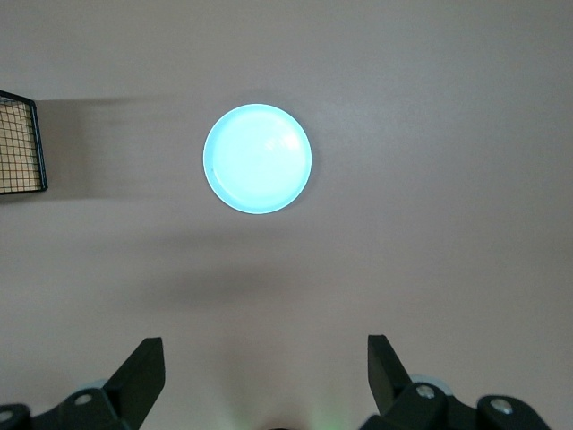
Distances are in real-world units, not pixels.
Input: How far would I have to move to get from the spot at pixel (262, 343) to the spot at pixel (367, 163) in a straight line? No need to be exact. Reply in plain English.
Output: The straight-line distance between the spot at pixel (262, 343) and the spot at pixel (367, 163) is 39 centimetres.
Input: Now find how far the spot at pixel (57, 279) is from the spot at pixel (463, 27). No need to be exact. Reply in plain English.
Output: The vector from the spot at pixel (463, 27) to the spot at pixel (57, 279) has a length of 85 centimetres.
Input: How far away does the spot at pixel (367, 163) sit from the point where this was shot? No need to be exact. Reply in plain English.
Output: The spot at pixel (367, 163) is at a depth of 60 centimetres.
Input: what's the real distance the spot at pixel (525, 227) to the spot at pixel (64, 41)
No need to be exact. Reply in plain English.
Output: From the spot at pixel (525, 227) to the spot at pixel (64, 41) it is 86 centimetres.
